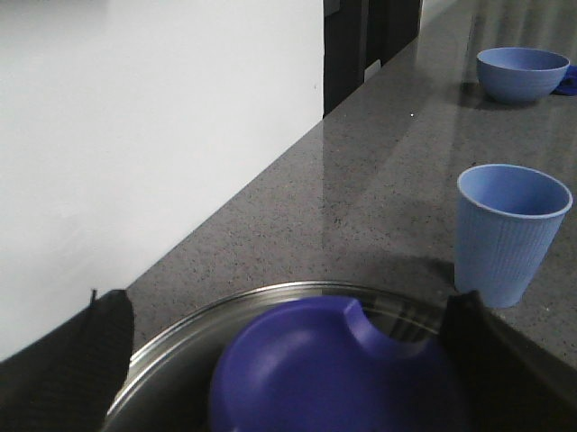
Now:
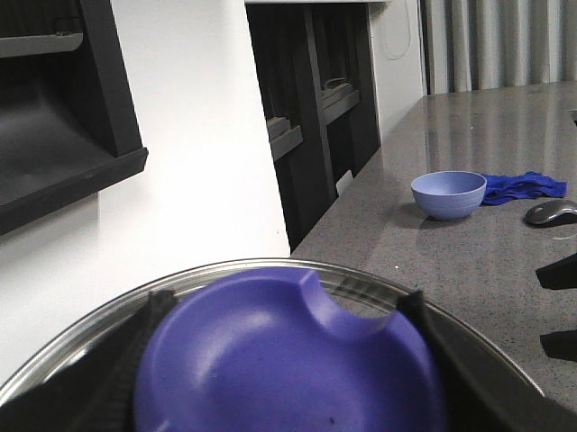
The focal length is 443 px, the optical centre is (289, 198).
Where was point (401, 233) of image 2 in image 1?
[455, 110]
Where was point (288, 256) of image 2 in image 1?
[319, 120]
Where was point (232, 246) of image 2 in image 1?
[266, 84]
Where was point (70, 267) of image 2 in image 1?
[71, 38]
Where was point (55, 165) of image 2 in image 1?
out of view
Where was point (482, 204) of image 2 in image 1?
[553, 92]
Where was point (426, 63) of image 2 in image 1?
out of view
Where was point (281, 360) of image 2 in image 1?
moved
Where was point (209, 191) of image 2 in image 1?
[250, 2]
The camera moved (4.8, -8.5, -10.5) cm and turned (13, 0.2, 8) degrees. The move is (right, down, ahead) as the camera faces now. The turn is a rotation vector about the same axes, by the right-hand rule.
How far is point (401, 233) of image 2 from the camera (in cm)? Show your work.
In image 1: (455, 110)
Lens distortion: small
Corrected for the turn = (455, 110) rotated by (-13, -0.2, -8) degrees = (443, 190)
Disparity in y = 190 − 233 = -43 px
Pixels from centre = 190 − 198 = -8 px
Depth = (focal length × move down − pixels from centre × move ahead) ÷ disparity = (443 × (-8.5) − (-8) × (-10.5)) ÷ (-43) = (-3765.5 − 84) ÷ (-43) = -3849.5 ÷ (-43) = 89.5 cm
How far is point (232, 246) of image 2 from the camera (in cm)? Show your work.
In image 1: (266, 84)
Lens distortion: small
Corrected for the turn = (266, 84) rotated by (-13, -0.2, -8) degrees = (257, 191)
Disparity in y = 191 − 246 = -55 px
Pixels from centre = 191 − 198 = -7 px
Depth = (focal length × move down − pixels from centre × move ahead) ÷ disparity = (443 × (-8.5) − (-7) × (-10.5)) ÷ (-55) = (-3765.5 − 73.5) ÷ (-55) = -3839 ÷ (-55) = 69.8 cm
